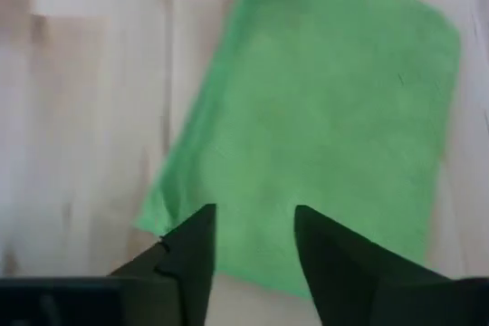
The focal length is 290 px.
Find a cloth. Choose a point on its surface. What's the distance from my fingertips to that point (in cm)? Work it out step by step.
Where the fingertips would meet: pixel (257, 217), depth ≈ 11.0 cm
Cloth: pixel (314, 130), depth ≈ 18.2 cm
Ahead = object depth − fingertip depth = 18.2 − 11.0 = 7.2 cm
Right of the fingertips ≈ 4.3 cm
Down from the fingertips ≈ -4.1 cm
Total distance = √(ahead² + right² + down²) = √(7.2² + 4.3² + (-4.1)²) = 9.3 cm
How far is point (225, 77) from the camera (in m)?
0.18
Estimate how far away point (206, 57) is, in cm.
18.7
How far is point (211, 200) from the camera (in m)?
0.17
